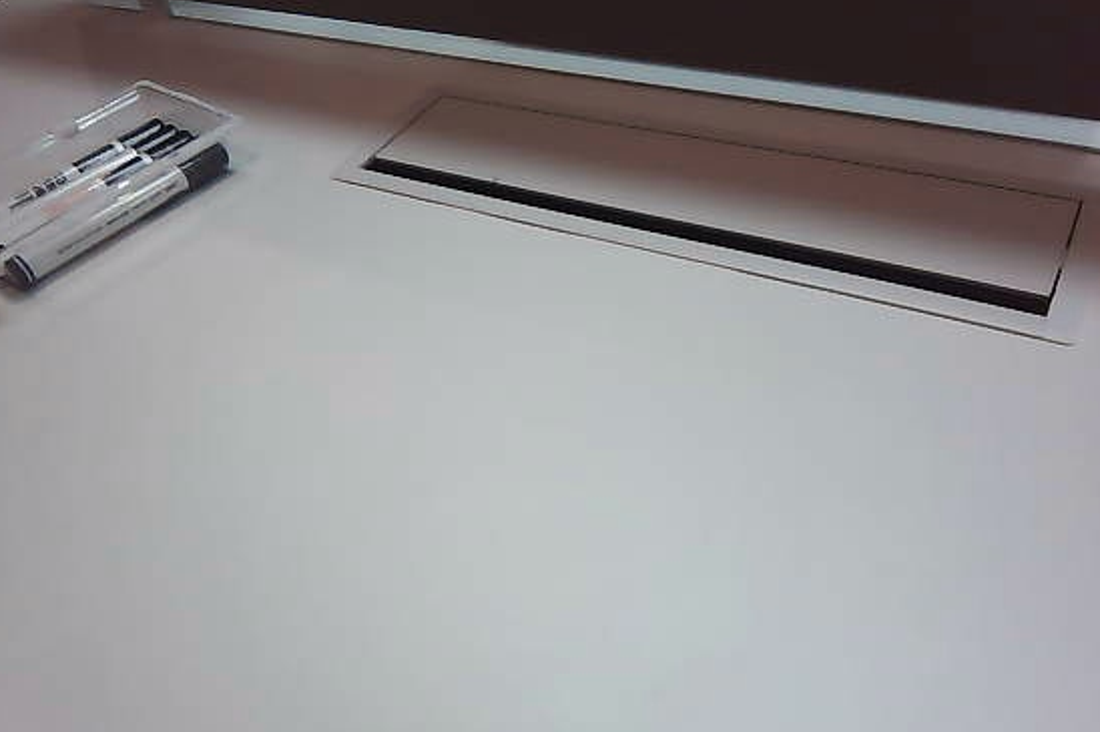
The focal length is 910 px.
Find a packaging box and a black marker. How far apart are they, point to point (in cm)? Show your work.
Packaging box: pixel (69, 167), depth ≈ 56.1 cm
Black marker: pixel (119, 213), depth ≈ 52.3 cm
Gap in the image plane ≈ 6.0 cm
Depth gap = 56.1 − 52.3 = 3.8 cm
Straight-line distance = √(gap in the image plane² + depth gap²) = √(6.0² + 3.8²) = 7.1 cm
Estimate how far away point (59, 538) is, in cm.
37.9
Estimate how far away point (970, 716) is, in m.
0.283
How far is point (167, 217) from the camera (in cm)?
54.0
